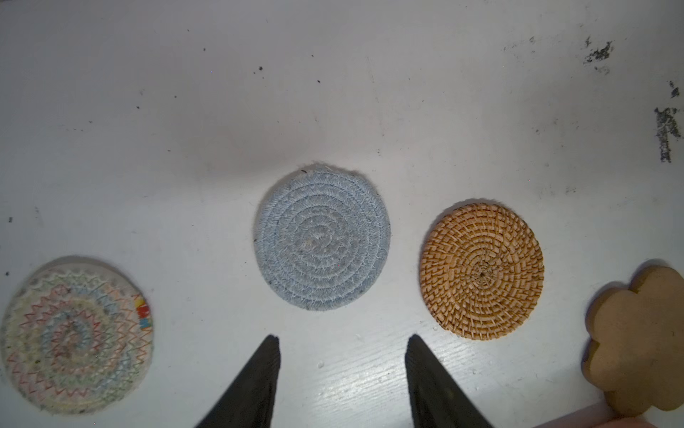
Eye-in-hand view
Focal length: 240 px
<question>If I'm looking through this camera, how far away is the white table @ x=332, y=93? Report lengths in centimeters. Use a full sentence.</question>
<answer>The white table @ x=332, y=93 has a depth from the camera of 19.5 centimeters.</answer>
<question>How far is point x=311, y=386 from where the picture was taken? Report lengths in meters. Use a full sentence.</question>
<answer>The range from the camera to point x=311, y=386 is 0.197 meters.</answer>
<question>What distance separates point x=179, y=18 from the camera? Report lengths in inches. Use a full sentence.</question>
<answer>In camera coordinates, point x=179, y=18 has a depth of 7.3 inches.</answer>
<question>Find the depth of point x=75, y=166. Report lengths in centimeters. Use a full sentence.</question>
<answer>In camera coordinates, point x=75, y=166 has a depth of 18.2 centimeters.</answer>
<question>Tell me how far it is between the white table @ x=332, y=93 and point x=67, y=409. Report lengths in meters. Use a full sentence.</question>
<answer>From the white table @ x=332, y=93 to point x=67, y=409 it is 0.301 meters.</answer>
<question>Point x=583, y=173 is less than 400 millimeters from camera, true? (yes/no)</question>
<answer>Yes</answer>
